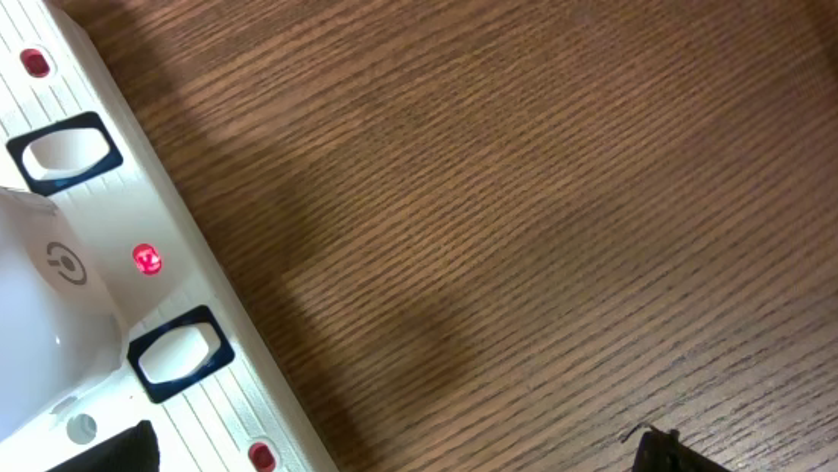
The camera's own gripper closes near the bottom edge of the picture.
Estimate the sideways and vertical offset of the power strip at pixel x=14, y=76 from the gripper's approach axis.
Left 9.0 cm, up 6.5 cm.

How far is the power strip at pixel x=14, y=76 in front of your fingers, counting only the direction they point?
5.1 cm.

